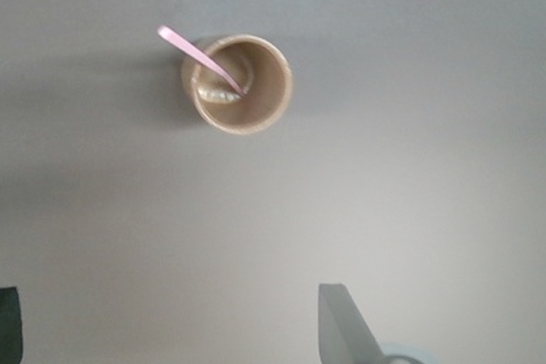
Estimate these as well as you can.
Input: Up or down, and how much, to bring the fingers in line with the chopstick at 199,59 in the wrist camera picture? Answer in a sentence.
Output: In the end effector frame, the vertical misalignment between the approach axis and the chopstick at 199,59 is 6.7 cm up.
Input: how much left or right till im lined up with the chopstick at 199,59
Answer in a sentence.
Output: To be in line with the chopstick at 199,59, the fingertips should slide 1.0 cm to the right.
